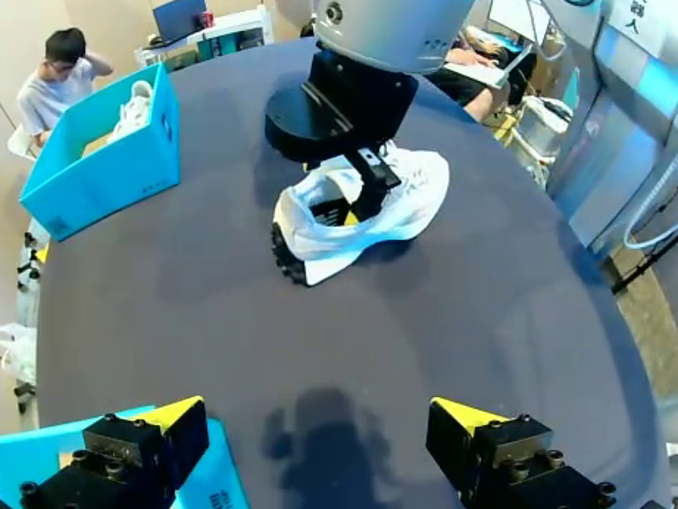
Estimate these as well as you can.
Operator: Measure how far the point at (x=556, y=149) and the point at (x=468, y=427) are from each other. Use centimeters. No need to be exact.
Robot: 189 centimetres
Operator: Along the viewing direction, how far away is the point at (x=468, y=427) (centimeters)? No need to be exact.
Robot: 8 centimetres
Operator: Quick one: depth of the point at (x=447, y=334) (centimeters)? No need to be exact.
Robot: 36 centimetres
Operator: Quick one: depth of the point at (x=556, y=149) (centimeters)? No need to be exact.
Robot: 138 centimetres
